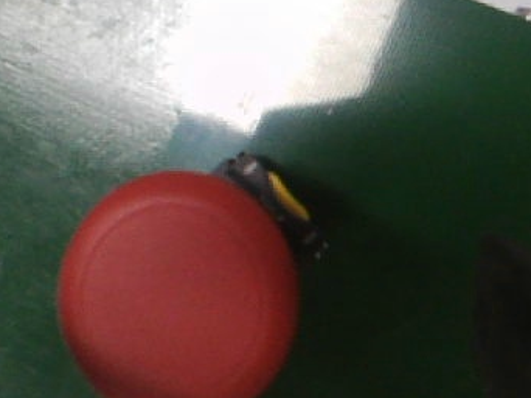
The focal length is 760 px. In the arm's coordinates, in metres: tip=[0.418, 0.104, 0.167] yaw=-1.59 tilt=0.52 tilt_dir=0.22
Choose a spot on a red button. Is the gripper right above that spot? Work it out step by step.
Red button: pixel (179, 289)
Where the gripper would land: (233, 307)
Error right in the image ≈ -0.007 m
Error up in the image ≈ 0.003 m
Image right, in the arm's axes = (cos(yaw), sin(yaw)) = (cos(-1.59), sin(-1.59)) = (-0.019, -1.000)
Image up, in the arm's axes = (-sin(yaw), cos(yaw)) = (1.000, -0.019)
Move = error right × image right + error up × image up = -0.007 × (-0.019, -1.000) + 0.003 × (1.000, -0.019) = (0.003, 0.007) m
Target = tip + move = (0.418, 0.104) + (0.003, 0.007) = (0.421, 0.111) m
Length of the move = √(0.003² + 0.007²) = 0.008 m
Lined up (within 0.02 m)? 0.008 < 0.02, so yes
